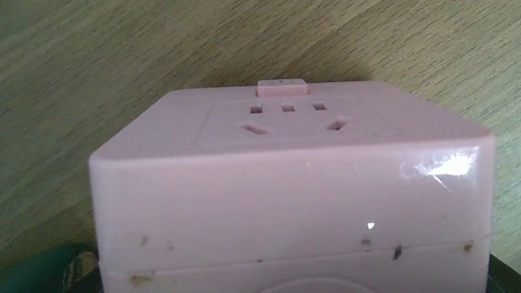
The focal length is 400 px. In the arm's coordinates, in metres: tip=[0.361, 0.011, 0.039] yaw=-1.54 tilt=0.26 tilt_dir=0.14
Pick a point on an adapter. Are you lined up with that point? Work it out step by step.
Adapter: pixel (278, 215)
Going straight down, the gripper lands at: (306, 208)
Gap right in the picture ≈ -0.002 m
Gap up in the picture ≈ 0.027 m
Picture right, in the arm's axes = (cos(yaw), sin(yaw)) = (cos(-1.54), sin(-1.54)) = (0.031, -1.000)
Picture up, in the arm's axes = (-sin(yaw), cos(yaw)) = (1.000, 0.031)
Move = gap right × picture right + gap up × picture up = -0.002 × (0.031, -1.000) + 0.027 × (1.000, 0.031) = (0.027, 0.003) m
Goal = tip + move = (0.361, 0.011) + (0.027, 0.003) = (0.388, 0.014) m
Length of the move = √(0.027² + 0.003²) = 0.027 m
Lined up (within 0.02 m)? 0.027 ≥ 0.02, so no
